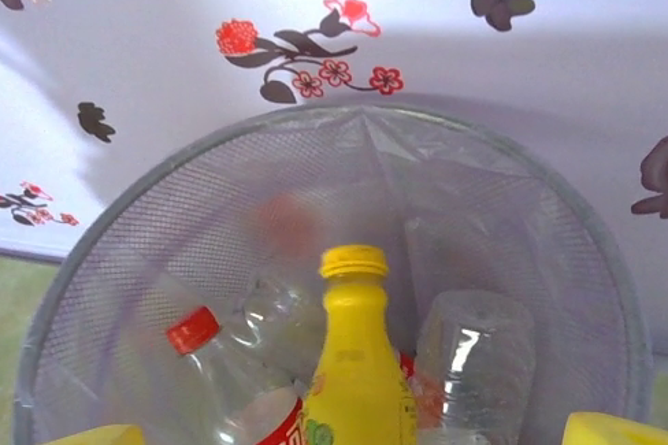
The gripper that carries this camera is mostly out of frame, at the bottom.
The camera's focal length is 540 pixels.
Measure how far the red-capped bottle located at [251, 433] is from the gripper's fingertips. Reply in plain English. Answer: Straight-line range from the fingertips to the red-capped bottle located at [251, 433]: 25.1 centimeters.
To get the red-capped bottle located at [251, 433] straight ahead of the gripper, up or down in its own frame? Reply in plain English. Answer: In the gripper's frame, pointing straight at the red-capped bottle located at [251, 433] requires the gripper to move down.
